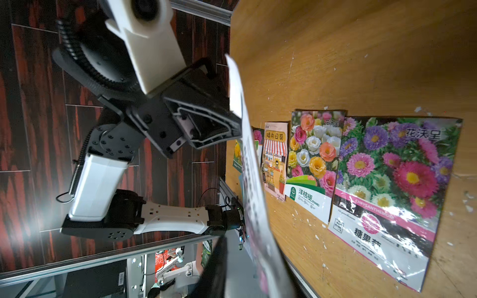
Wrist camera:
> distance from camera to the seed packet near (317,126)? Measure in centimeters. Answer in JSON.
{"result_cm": 29.9}
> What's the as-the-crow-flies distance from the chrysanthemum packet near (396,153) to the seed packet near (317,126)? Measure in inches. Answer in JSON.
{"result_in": 4.8}
